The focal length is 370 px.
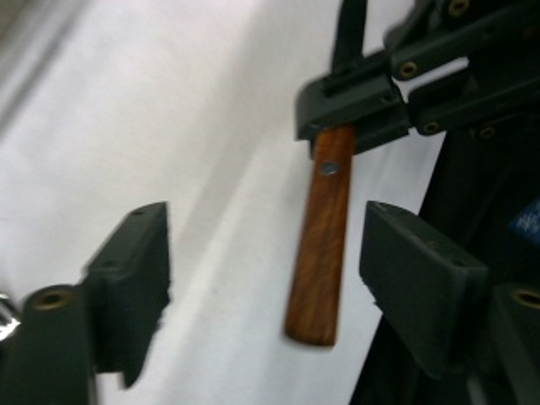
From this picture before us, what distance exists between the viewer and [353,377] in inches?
7.70

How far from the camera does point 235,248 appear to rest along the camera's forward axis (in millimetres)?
193

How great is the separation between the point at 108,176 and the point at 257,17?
0.127m

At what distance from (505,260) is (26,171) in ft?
0.909

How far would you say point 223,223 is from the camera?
0.194 metres

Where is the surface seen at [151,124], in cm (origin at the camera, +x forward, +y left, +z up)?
(19.3, 6.5, 4.2)

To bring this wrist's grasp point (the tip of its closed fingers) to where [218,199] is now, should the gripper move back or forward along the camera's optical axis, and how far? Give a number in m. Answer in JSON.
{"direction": "forward", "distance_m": 0.081}

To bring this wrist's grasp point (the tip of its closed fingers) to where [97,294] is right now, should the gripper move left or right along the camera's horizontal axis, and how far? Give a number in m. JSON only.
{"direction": "left", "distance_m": 0.033}

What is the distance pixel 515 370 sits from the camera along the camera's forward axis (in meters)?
0.058

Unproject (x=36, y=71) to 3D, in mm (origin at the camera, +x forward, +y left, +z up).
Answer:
(184, 125, 70)

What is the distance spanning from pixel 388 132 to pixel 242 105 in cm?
8.8

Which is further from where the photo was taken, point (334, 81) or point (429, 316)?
point (334, 81)

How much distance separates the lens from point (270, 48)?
8.51 inches

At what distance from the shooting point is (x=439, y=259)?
76 millimetres

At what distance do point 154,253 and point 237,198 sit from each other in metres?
0.112

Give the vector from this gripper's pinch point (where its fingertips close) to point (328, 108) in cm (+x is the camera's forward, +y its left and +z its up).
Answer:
(3.1, -2.3, 4.4)

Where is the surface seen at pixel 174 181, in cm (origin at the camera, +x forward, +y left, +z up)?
(19.1, 5.1, 1.1)

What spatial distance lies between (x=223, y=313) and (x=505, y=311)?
141 millimetres

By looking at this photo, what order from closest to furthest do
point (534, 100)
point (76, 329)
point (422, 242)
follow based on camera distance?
point (76, 329), point (422, 242), point (534, 100)

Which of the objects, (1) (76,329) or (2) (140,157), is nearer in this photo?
(1) (76,329)

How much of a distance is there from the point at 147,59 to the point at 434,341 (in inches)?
7.54

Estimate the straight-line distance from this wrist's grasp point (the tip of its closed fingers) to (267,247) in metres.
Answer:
0.084

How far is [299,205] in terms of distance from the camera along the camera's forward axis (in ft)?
0.670

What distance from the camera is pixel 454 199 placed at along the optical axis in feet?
0.748

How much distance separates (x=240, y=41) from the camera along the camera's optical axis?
0.213 meters

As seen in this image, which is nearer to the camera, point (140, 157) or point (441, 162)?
point (140, 157)

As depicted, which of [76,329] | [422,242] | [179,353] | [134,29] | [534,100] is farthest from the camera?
[134,29]
